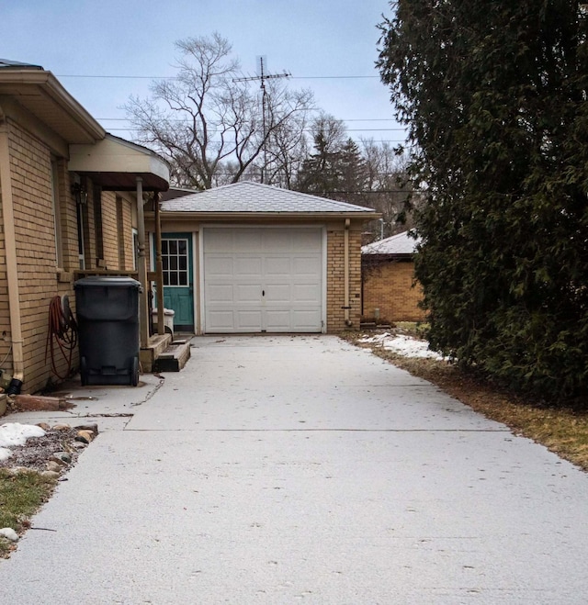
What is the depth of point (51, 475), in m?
3.631
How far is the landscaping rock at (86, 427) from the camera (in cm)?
472.7
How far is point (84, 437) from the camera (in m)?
4.500
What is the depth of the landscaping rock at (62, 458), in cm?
394.9
